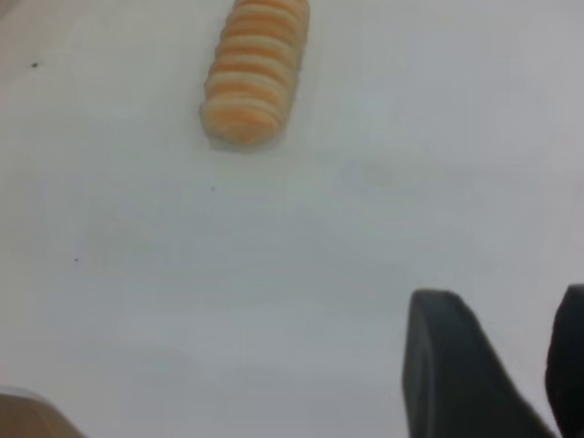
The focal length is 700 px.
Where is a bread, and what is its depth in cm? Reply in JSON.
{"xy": [252, 74], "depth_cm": 49.5}
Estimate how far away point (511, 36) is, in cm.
56.7
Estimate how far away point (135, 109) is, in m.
0.532
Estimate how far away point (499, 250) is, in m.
0.468
